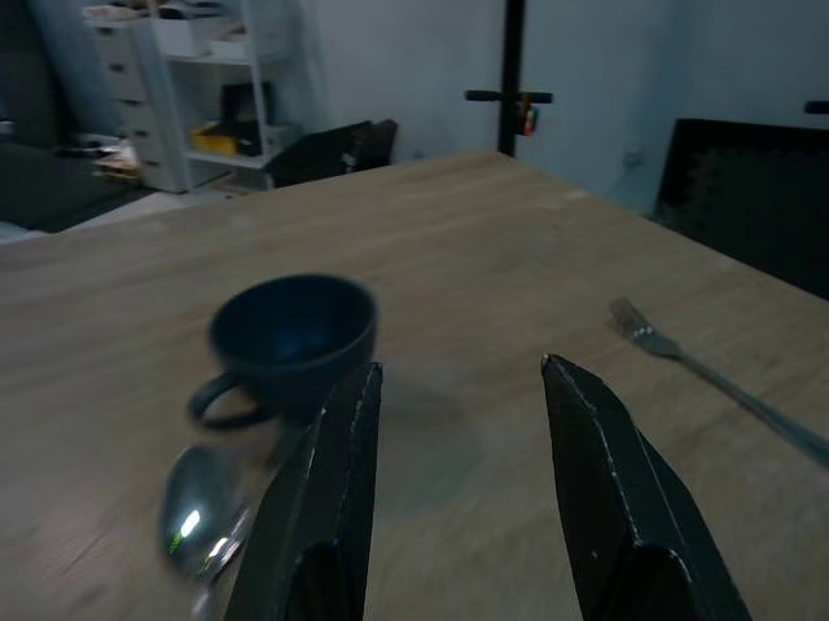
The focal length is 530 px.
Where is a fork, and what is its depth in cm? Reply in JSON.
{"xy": [640, 330], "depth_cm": 38.8}
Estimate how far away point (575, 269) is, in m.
0.467
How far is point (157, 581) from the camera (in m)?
0.244
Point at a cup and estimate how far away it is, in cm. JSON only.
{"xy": [292, 335], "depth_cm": 33.6}
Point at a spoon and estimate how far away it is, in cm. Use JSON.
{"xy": [205, 514], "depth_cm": 25.3}
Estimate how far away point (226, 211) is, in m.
0.599
